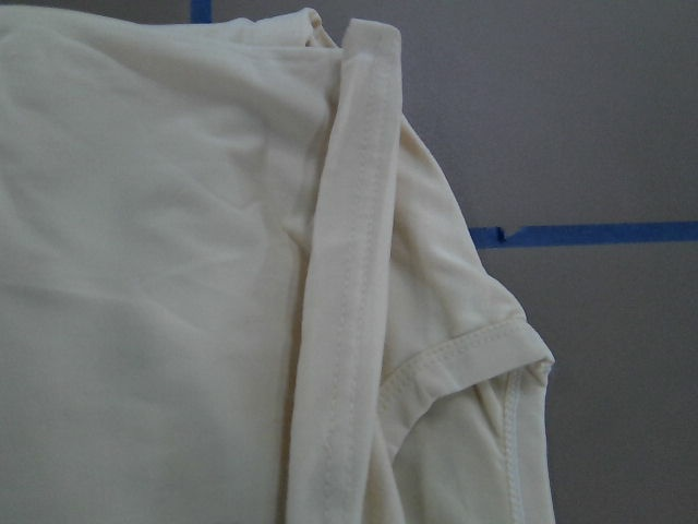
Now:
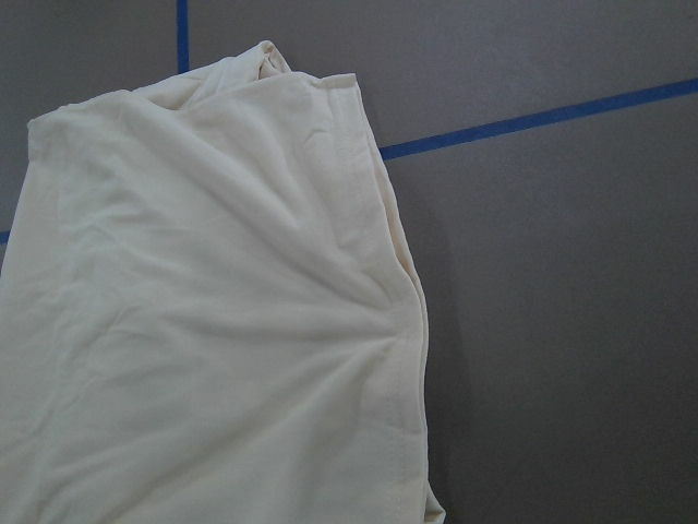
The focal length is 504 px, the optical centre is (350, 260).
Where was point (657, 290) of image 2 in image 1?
out of view
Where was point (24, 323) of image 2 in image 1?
out of view
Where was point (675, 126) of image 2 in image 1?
out of view
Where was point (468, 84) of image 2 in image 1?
[642, 160]
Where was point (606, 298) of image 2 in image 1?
out of view
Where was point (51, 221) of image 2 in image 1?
out of view
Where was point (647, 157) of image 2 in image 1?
out of view
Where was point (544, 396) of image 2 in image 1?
out of view
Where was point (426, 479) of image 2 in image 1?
out of view
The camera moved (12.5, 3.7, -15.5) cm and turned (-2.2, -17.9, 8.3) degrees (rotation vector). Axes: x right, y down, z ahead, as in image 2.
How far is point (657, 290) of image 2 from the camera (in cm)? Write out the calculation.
Match in image 1: out of view, so can't triangulate
Depth by eye ≈ 28.0 cm
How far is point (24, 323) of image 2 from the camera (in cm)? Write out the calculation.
Match in image 1: out of view, so can't triangulate
Depth by eye ≈ 34.5 cm
